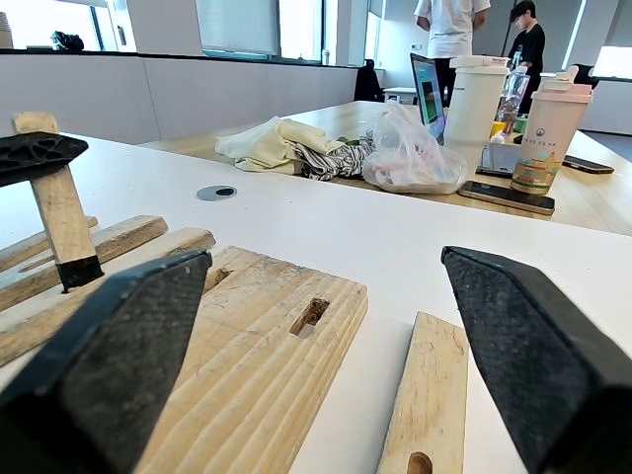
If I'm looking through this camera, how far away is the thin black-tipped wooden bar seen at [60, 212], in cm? Approximately 21.6 cm
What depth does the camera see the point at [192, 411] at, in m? Approximately 0.138 m
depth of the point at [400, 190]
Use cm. Approximately 52.5 cm
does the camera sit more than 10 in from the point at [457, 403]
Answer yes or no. No
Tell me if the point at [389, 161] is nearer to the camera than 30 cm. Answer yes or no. No
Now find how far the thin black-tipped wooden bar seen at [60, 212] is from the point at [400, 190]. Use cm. Approximately 45.6 cm
